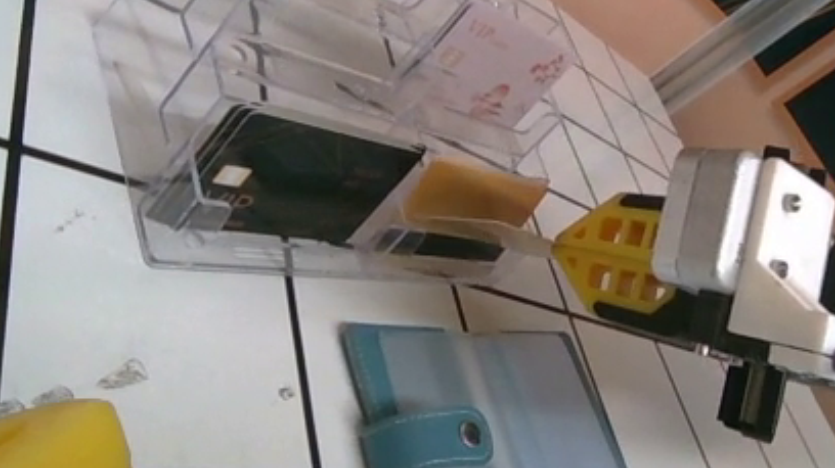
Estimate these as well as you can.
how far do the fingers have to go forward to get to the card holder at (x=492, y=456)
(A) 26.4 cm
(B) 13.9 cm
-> B
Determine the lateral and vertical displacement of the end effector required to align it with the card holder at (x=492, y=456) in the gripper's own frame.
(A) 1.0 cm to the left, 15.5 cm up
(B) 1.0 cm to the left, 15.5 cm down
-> B
